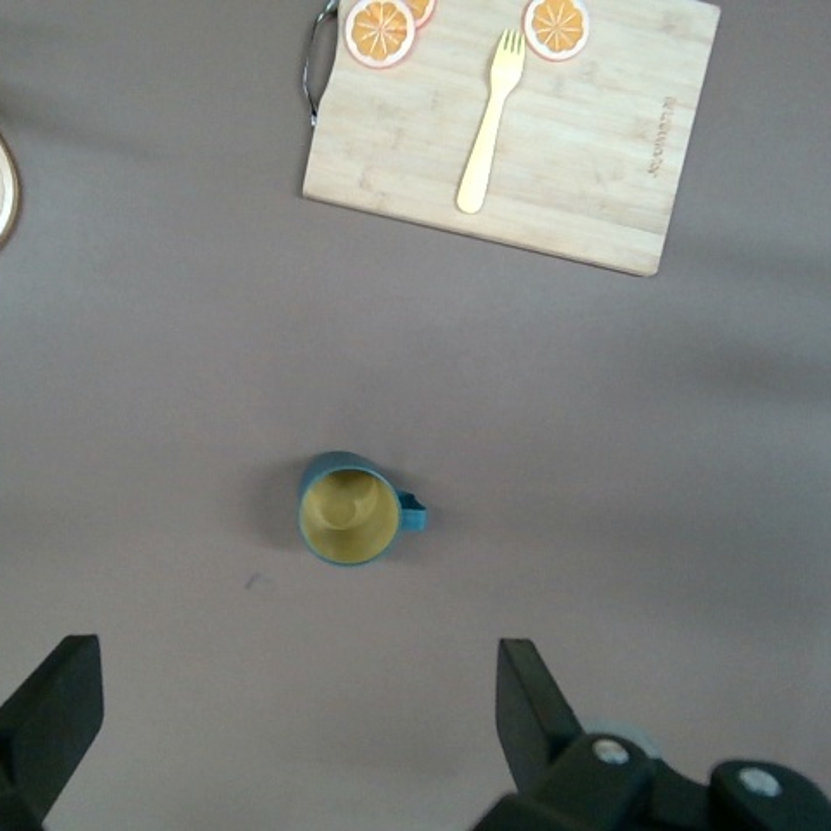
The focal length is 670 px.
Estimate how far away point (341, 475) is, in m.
0.592
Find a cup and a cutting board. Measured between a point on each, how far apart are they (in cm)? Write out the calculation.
Cup: at (354, 515), depth ≈ 57.9 cm
Cutting board: at (596, 122), depth ≈ 59.1 cm
Offset in the image plane ≈ 40.8 cm
Depth offset = 59.1 - 57.9 = 1.2 cm
Total distance = √(offset in the image plane² + depth offset²) = √(40.8² + 1.2²) = 40.8 cm
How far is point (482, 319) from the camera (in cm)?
61.8
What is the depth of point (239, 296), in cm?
59.8
